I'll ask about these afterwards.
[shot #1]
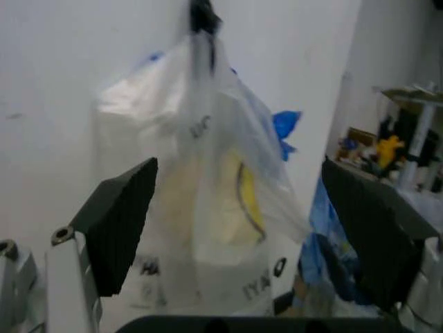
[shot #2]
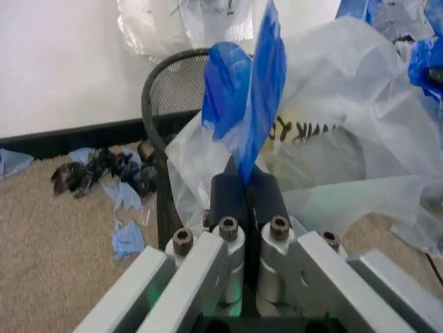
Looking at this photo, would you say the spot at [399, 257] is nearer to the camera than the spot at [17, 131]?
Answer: No.
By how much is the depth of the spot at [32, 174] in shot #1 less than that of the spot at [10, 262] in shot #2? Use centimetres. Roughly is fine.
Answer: 7 cm.
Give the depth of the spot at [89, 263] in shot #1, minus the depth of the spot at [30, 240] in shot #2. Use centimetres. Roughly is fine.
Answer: -31 cm.
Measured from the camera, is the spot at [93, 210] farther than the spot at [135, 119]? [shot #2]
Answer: No.
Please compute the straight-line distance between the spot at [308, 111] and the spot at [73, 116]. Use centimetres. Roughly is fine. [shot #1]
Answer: 56 cm.
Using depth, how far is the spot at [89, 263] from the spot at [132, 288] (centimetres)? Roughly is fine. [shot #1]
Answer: 29 cm.
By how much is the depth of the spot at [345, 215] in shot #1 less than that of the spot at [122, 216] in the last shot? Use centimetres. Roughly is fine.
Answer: 33 cm.
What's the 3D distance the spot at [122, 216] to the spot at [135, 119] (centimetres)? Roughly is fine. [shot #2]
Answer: 19 cm.
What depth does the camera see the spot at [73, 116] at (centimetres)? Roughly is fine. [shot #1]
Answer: 30 cm.
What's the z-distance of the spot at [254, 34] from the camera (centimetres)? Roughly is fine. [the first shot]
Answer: 45 cm.
